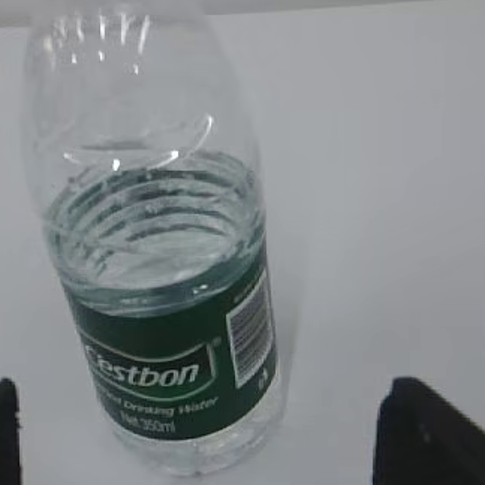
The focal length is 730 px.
Prompt: how much do we shift the wrist sideways to center the fingers on the bottle near (142, 165)
Round it.
Response: 1 cm left

Prompt: if the hand moves 20 cm straight ahead, does it still fall short of the bottle near (142, 165)
Response: no

